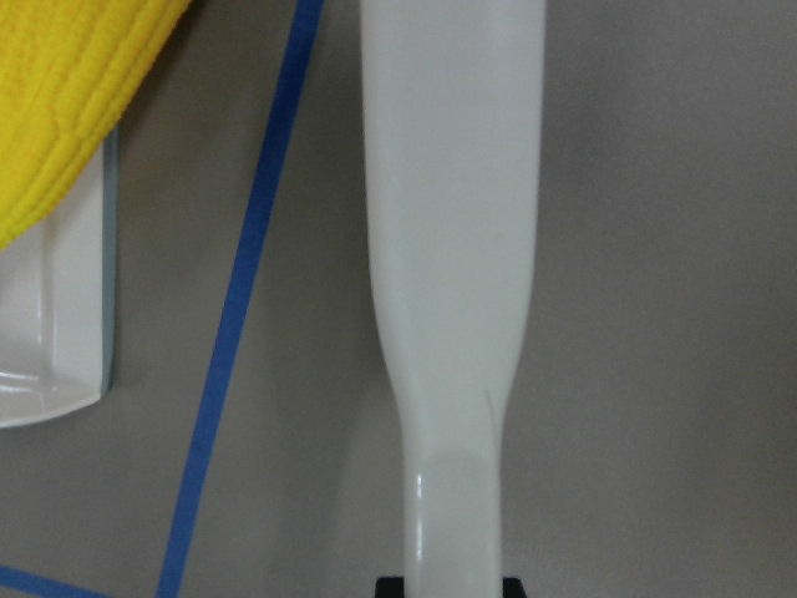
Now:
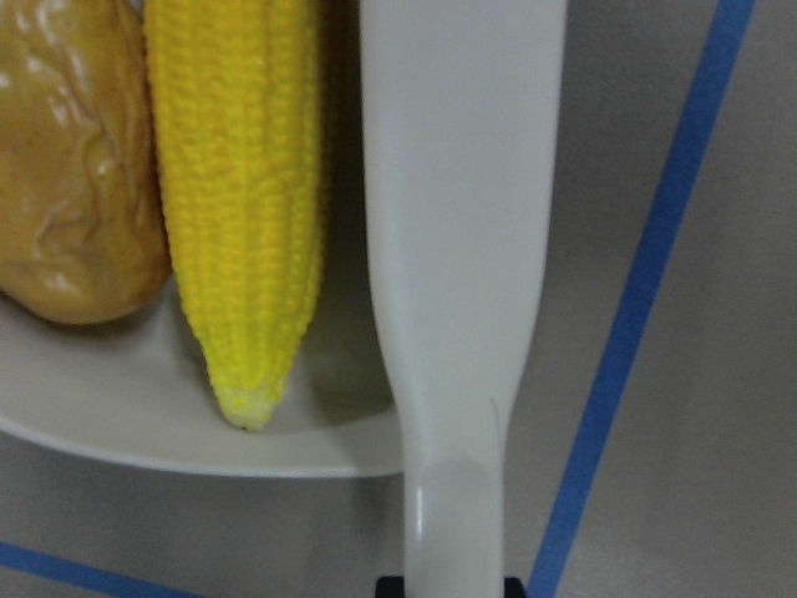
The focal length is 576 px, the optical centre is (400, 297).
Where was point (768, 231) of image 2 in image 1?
[321, 264]
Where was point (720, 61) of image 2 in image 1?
[277, 138]
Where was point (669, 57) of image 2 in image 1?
[241, 134]
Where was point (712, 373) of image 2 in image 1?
[291, 370]
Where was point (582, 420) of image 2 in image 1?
[198, 404]
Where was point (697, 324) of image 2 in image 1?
[277, 332]
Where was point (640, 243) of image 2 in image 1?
[231, 270]
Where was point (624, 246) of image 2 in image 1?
[219, 271]
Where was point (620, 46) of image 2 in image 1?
[206, 123]
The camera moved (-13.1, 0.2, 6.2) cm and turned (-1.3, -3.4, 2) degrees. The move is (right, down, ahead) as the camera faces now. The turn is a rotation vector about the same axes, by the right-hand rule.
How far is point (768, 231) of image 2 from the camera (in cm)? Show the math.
Match in image 1: (321, 264)
Lens distortion: small
Corrected for the turn = (321, 264) rotated by (1.3, 3.4, -2) degrees = (354, 253)
Shift in x = 354 - 768 = -414 px
Pixels from centre = 354 - 400 = -46 px
Depth = (focal length × move right - pixels from centre × move ahead) / shift = (576 × (-13.1) - (-46) × 6.2) / (-414) = (-7545.6 - (-285.2)) / (-414) = -7260.4 / (-414) = 17.5 cm
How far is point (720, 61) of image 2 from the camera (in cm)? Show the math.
Match in image 1: (277, 138)
Lens distortion: small
Corrected for the turn = (277, 138) rotated by (1.3, 3.4, -2) degrees = (306, 129)
Shift in x = 306 - 720 = -414 px
Pixels from centre = 306 - 400 = -94 px
Depth = (focal length × move right - pixels from centre × move ahead) / shift = (576 × (-13.1) - (-94) × 6.2) / (-414) = (-7545.6 - (-582.8)) / (-414) = -6962.8 / (-414) = 16.8 cm
